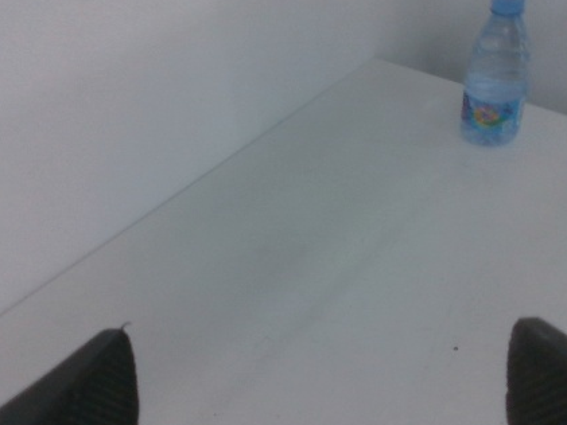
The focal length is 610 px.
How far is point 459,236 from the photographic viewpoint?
2.011 ft

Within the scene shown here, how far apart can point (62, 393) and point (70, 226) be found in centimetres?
52.9

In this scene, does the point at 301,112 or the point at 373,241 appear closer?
the point at 373,241

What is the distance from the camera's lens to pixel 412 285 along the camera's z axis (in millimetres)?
574

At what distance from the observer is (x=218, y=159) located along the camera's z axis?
716 millimetres

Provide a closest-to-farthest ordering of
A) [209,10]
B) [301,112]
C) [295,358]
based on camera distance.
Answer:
[295,358] → [209,10] → [301,112]

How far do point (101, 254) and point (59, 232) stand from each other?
0.271ft

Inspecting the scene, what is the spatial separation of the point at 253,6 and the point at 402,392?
42.9 cm

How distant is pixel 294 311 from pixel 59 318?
9.04 inches

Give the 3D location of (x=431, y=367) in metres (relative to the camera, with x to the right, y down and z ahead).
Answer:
(0.122, 0.129, 0.502)

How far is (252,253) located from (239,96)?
18.5 centimetres

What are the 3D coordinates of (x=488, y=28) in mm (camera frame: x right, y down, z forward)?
(204, -183, 606)

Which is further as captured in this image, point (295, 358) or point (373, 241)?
point (373, 241)

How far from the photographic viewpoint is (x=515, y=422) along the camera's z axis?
4.48 inches

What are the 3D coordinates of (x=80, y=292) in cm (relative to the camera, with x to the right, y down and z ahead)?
(-20.6, 8.1, 62.5)

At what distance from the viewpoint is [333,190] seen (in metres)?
0.703

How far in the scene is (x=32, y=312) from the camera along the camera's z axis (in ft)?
1.997

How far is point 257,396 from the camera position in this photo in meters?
0.510

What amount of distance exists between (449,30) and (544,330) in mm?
869

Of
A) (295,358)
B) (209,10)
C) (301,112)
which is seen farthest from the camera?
(301,112)

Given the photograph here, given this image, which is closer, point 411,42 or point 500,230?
point 500,230

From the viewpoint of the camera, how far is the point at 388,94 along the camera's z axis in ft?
2.787

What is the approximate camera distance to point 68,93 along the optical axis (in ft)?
1.767
